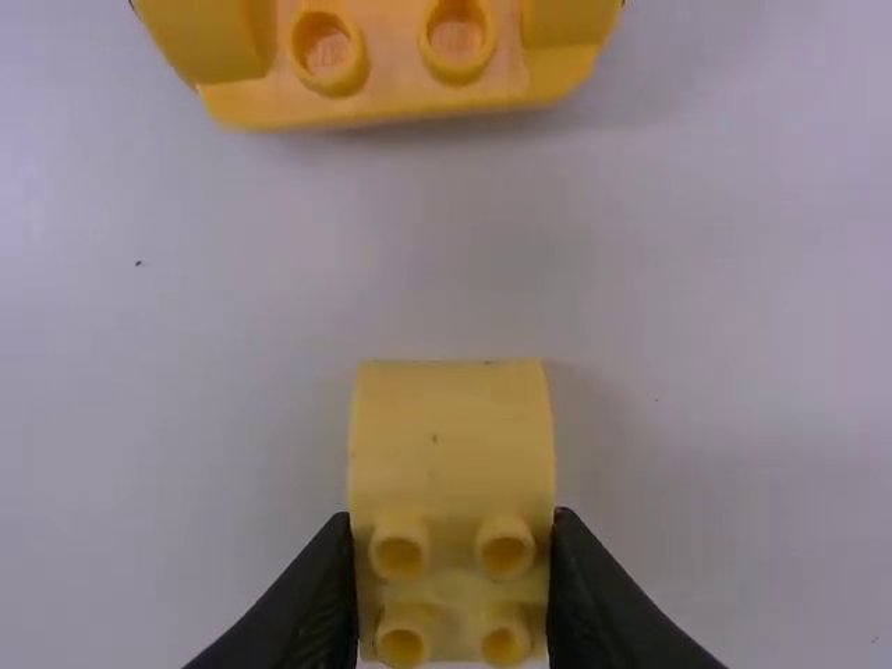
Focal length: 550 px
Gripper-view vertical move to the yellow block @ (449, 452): up
